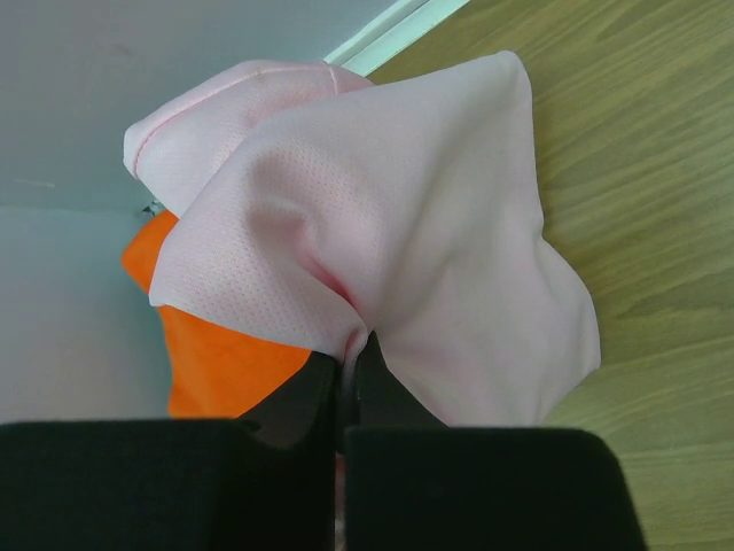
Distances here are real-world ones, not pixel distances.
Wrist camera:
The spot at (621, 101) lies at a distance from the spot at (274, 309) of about 261 mm.
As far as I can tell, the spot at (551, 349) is 212 mm from the camera.
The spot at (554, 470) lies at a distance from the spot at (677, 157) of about 293 mm.
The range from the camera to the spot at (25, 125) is 312 mm.
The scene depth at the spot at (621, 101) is 268 mm.
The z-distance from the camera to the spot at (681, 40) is 252 mm.
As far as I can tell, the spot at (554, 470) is 31 mm from the camera.
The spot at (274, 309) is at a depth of 111 mm.
